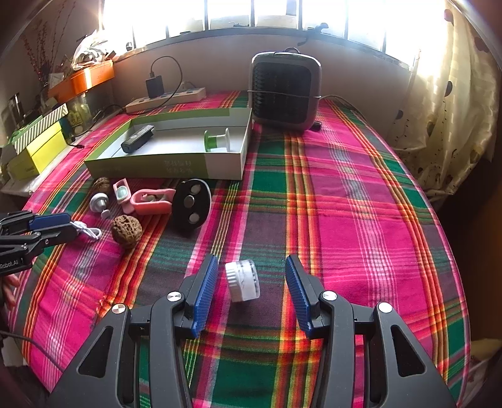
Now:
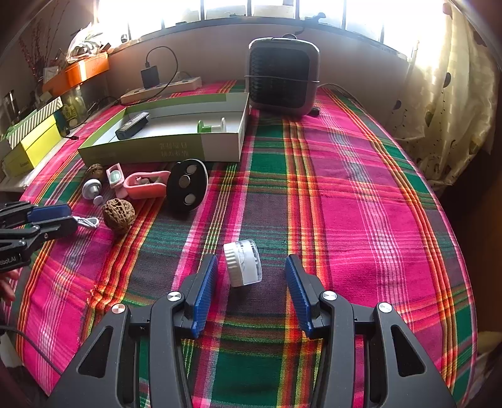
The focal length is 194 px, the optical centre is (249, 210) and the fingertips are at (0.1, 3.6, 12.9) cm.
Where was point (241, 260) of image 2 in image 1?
[240, 279]
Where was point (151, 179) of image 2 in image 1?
[157, 196]
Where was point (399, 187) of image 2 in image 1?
[397, 204]
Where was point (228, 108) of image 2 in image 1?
[231, 123]
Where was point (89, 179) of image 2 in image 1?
[96, 192]
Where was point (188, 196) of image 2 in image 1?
[193, 215]
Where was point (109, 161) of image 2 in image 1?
[114, 174]
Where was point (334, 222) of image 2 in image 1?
[331, 241]
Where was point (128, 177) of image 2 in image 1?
[135, 194]
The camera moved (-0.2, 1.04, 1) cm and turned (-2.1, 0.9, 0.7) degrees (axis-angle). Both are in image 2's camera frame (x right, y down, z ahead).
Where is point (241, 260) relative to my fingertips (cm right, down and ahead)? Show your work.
Match in image 1: (240, 279)
Lens distortion: too large to triangulate
Depth ≈ 10.2 cm
Right of the camera = (x - centre x) · depth / focal length = (241 - 249) · 10.2 / 194 = -0.4 cm
Down from the camera = (y - centre y) · depth / focal length = (260 - 210) · 10.2 / 194 = 2.6 cm
From the fingertips = (right, down, depth) - fingertips = (-0.4, 2.6, 10.2) - (0.1, 3.6, 12.9) = (-0.5, -1.0, -2.7) cm
Between the fingers? maybe
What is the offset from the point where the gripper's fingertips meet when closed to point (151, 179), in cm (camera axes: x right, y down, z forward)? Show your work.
Match in image 1: (157, 196)
Lens distortion: too large to triangulate
Depth ≈ 16.9 cm
Right of the camera ≈ -9.5 cm
Down from the camera ≈ -3.0 cm
From the fingertips = (right, down, depth) - fingertips = (-9.5, -3.0, 16.9) - (0.1, 3.6, 12.9) = (-9.6, -6.6, 4.0) cm
Between the fingers? no
